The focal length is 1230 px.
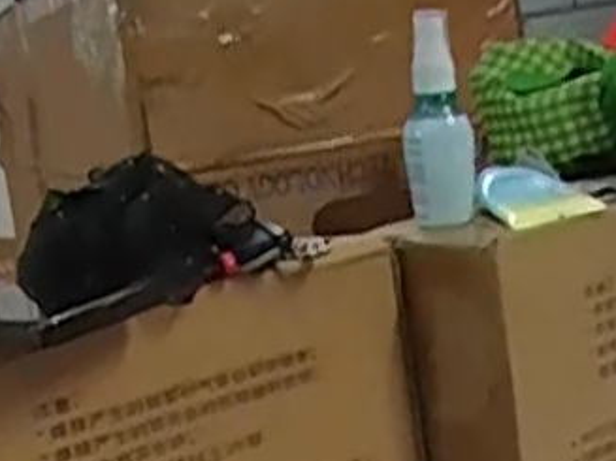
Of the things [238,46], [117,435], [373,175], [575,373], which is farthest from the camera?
[373,175]

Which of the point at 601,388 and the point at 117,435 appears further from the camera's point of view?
the point at 601,388

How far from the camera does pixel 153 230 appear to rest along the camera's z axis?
575 millimetres

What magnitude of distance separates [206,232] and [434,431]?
0.190 m

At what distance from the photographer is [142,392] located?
583 mm

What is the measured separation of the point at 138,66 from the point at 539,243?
0.327 m

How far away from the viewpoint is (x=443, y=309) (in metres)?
0.672

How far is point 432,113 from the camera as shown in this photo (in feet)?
2.234

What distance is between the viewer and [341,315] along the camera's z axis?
65.4 cm

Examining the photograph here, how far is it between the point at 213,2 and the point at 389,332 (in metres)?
0.284

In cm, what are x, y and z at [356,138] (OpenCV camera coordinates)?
(3.6, -6.7, 89.9)

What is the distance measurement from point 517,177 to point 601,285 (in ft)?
0.293

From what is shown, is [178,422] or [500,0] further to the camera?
[500,0]

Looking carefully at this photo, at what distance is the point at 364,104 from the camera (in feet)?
2.934

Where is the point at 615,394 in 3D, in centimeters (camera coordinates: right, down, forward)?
(17.1, 9.1, 68.4)

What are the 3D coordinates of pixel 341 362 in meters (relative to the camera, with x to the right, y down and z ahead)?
(0.018, 0.070, 0.651)

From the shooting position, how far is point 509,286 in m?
0.634

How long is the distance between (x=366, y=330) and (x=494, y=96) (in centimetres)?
21.1

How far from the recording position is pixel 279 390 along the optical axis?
630 mm

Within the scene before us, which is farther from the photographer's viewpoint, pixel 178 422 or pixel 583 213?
pixel 583 213

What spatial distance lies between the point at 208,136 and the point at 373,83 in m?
0.127

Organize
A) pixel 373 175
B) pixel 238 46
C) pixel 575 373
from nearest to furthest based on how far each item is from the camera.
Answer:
pixel 575 373, pixel 238 46, pixel 373 175

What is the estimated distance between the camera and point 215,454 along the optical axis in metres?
0.606
